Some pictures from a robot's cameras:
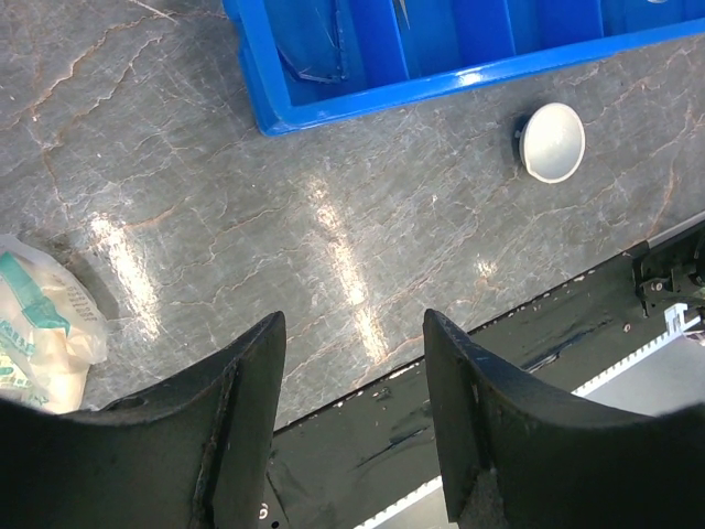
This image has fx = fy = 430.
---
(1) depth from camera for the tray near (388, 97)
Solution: roughly 0.237 m
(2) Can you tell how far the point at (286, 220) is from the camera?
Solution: roughly 0.313 m
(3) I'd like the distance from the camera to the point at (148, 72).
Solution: roughly 0.267 m
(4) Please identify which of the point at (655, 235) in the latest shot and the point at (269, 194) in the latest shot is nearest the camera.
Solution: the point at (269, 194) in the latest shot
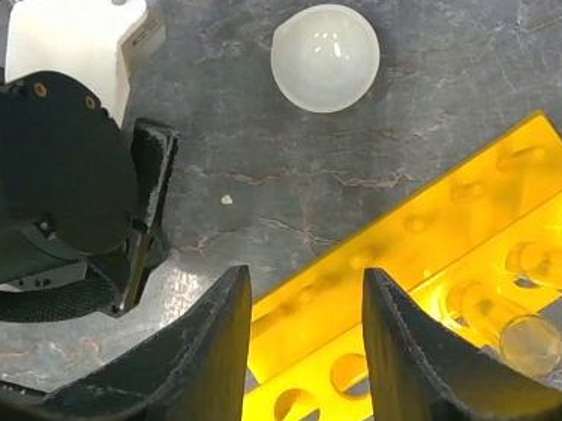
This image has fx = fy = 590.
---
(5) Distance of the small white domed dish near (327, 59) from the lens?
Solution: roughly 0.354 m
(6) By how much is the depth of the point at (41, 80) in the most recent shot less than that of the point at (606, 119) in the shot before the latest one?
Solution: 0.236 m
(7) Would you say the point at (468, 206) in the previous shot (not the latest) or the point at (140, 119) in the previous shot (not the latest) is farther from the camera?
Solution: the point at (468, 206) in the previous shot (not the latest)
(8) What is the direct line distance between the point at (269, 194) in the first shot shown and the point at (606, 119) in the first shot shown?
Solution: roughly 0.327 m
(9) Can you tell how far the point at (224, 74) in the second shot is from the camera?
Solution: roughly 0.381 m
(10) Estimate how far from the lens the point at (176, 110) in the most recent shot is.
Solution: roughly 0.387 m
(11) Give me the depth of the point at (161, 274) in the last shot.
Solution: roughly 0.386 m
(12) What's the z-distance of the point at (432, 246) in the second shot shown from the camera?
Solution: roughly 0.339 m
